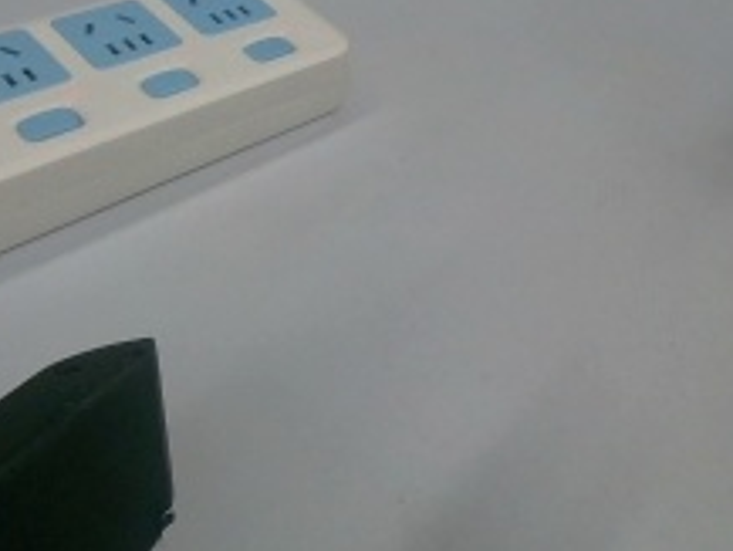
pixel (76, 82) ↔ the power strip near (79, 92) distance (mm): 5
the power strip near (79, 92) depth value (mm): 258
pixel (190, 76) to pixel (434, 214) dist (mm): 100
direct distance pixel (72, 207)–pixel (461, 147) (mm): 151
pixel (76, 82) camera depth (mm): 261
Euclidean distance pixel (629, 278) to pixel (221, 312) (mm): 151
